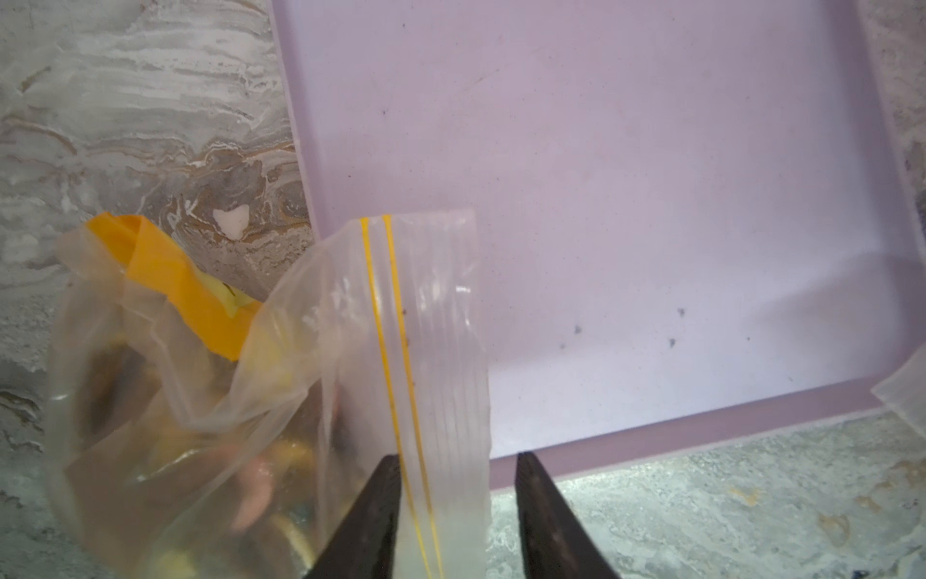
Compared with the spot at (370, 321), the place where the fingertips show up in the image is lower.
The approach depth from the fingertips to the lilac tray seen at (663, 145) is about 109 mm.
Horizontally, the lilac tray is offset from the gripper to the right.
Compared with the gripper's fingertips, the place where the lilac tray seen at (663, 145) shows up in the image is higher.
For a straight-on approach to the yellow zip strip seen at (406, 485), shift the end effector 17 mm left and 11 mm down.
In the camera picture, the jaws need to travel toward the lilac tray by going up.
